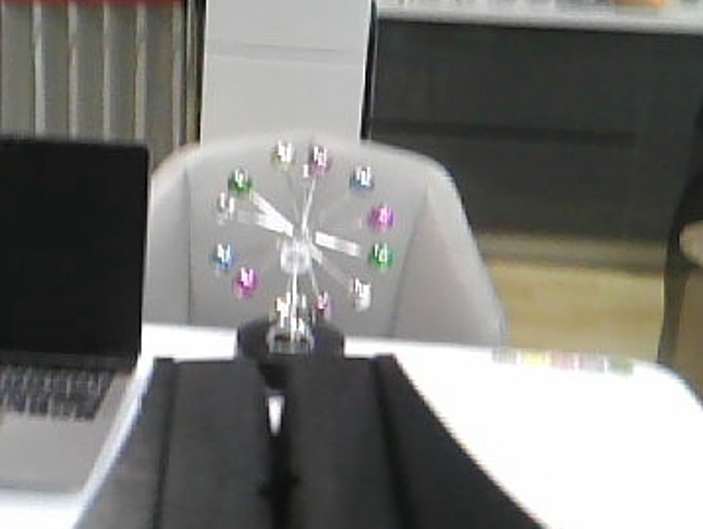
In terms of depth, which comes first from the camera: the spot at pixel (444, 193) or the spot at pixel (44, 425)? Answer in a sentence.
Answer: Of the two, the spot at pixel (444, 193) and the spot at pixel (44, 425), the one nearest the camera is the spot at pixel (44, 425).
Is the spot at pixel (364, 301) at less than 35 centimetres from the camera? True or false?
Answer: false
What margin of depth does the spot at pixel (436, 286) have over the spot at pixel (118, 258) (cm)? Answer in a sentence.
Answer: Taking the spot at pixel (118, 258) as the reference, the spot at pixel (436, 286) is farther away by 20.7 centimetres.
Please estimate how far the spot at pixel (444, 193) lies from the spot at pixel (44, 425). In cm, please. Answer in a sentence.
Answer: Measured in 3D, the distance from the spot at pixel (444, 193) to the spot at pixel (44, 425) is 54.5 centimetres.
